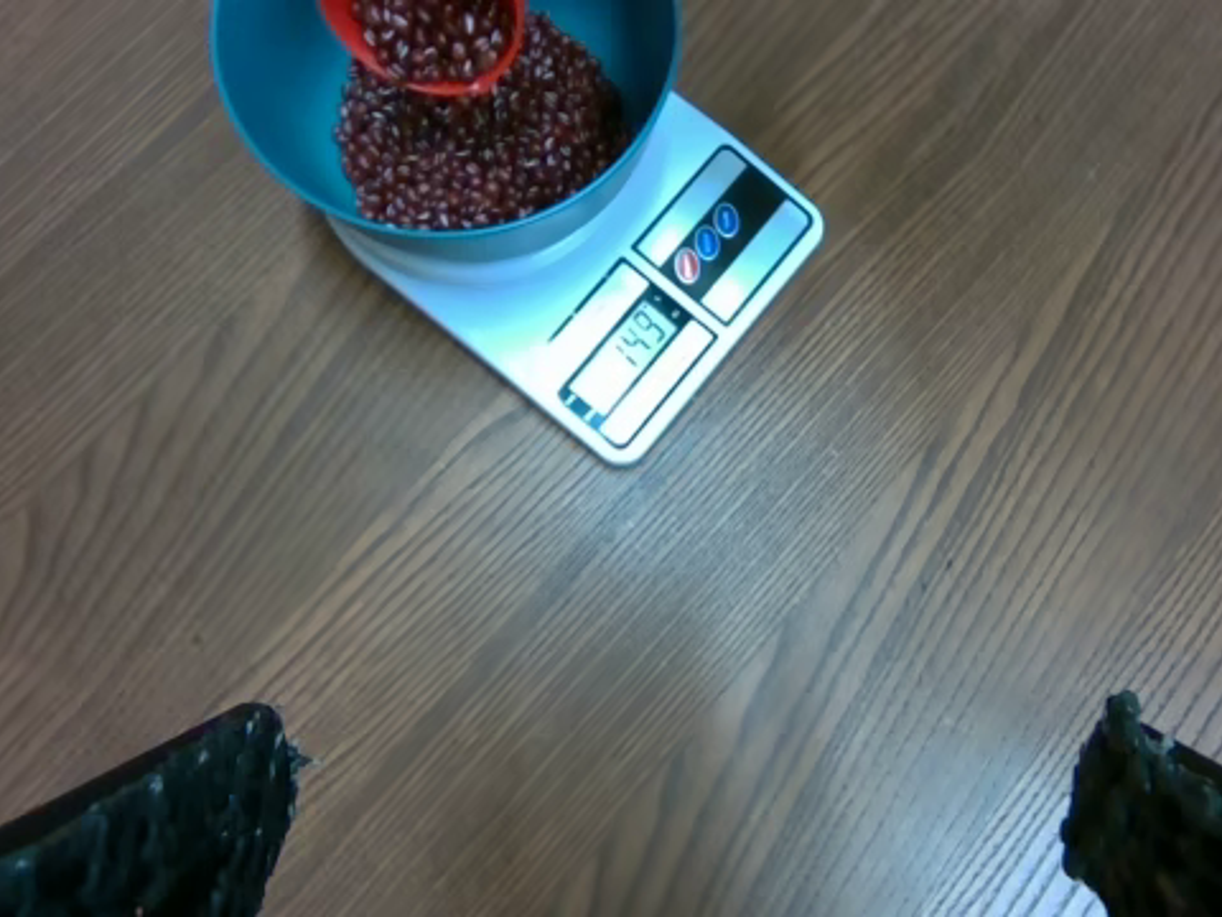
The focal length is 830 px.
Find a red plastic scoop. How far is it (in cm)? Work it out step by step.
Location: (395, 36)
Edge pixels: (347, 48), (520, 48)
Apparent size = 520 - 347 = 173 px
Physical size ~ 5.5 cm
Depth = focal length * physical size / apparent size = 830 * 5.5 / 173 = 26.4 cm
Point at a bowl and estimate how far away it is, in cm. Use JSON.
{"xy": [281, 59], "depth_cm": 32.0}
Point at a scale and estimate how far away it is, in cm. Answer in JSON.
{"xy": [604, 319], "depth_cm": 36.4}
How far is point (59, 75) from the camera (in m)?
0.397
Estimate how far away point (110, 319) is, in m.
0.375
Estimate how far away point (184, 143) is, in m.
0.393
